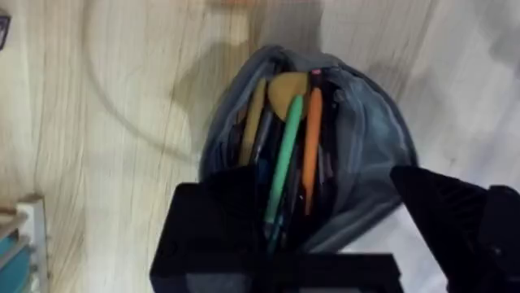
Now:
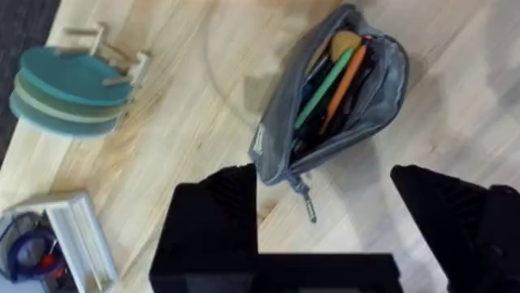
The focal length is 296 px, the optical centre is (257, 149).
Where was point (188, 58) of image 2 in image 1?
[91, 180]
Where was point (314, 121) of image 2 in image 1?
[290, 204]
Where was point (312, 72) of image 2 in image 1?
[259, 140]
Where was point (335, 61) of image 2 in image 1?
[284, 117]
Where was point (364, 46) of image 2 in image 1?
[317, 88]
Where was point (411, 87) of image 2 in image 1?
[397, 101]
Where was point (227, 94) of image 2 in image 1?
[164, 202]
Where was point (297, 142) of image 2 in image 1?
[280, 236]
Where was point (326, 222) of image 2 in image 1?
hidden
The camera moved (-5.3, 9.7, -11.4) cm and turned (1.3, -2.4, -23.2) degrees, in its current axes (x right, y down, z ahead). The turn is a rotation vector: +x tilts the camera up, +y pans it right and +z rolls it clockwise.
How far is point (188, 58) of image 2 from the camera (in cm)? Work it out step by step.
Match in image 1: (91, 180)
Lens distortion: small
Corrected for the turn = (91, 180) rotated by (-1.3, 2.4, 23.2) degrees = (106, 122)
Parallax in x = 106 − 188 = -82 px
Pixels from centre = 106 − 257 = -151 px
Depth = (focal length × move right − pixels from centre × move ahead) ÷ parallax = (296 × (-5.3) − (-151) × (-11.4)) ÷ (-82) = (-1568.8 − 1721.4) ÷ (-82) = -3290.2 ÷ (-82) = 40.1 cm
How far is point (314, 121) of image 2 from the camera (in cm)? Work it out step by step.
Match in image 1: (290, 204)
Lens distortion: small
Corrected for the turn = (290, 204) rotated by (-1.3, 2.4, 23.2) degrees = (277, 222)
Parallax in y = 222 − 121 = 101 px
Pixels from centre = 222 − 149 = 73 px
Depth = (focal length × move down − pixels from centre × move ahead) ÷ parallax = (296 × 9.7 − 73 × (-11.4)) ÷ 101 = (2871.2 − (-832.2)) ÷ 101 = 3703.4 ÷ 101 = 36.7 cm
